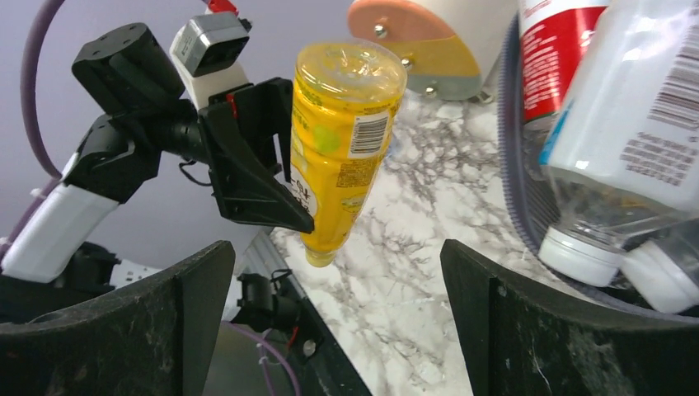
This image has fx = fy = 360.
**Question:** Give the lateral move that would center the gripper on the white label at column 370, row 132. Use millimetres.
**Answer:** That's 19 millimetres right.

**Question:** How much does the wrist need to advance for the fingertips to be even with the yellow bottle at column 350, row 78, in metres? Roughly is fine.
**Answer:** 0.10 metres more.

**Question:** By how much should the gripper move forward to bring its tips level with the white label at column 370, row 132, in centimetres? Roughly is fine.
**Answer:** The white label at column 370, row 132 is 9 centimetres ahead.

